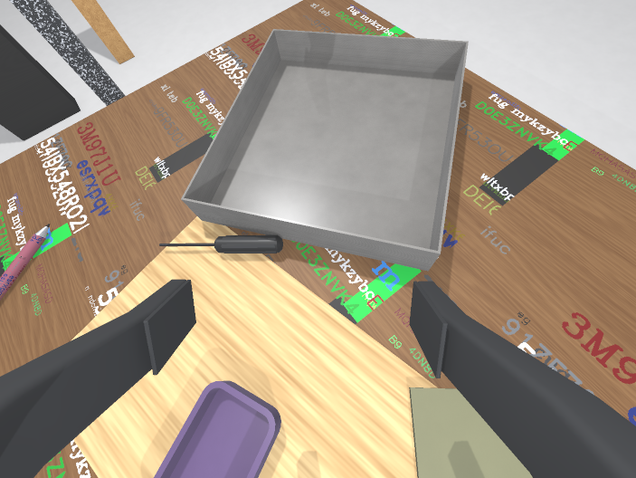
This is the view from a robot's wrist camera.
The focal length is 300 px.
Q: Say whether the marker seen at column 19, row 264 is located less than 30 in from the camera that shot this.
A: Yep.
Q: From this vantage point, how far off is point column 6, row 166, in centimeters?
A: 43.3 cm.
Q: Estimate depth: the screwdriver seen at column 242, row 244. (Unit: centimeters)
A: 31.3 cm.
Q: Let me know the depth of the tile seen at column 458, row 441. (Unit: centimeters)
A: 23.3 cm.
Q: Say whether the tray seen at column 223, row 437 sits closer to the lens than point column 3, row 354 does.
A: Yep.
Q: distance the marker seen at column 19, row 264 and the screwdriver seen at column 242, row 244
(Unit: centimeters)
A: 27.1 cm.
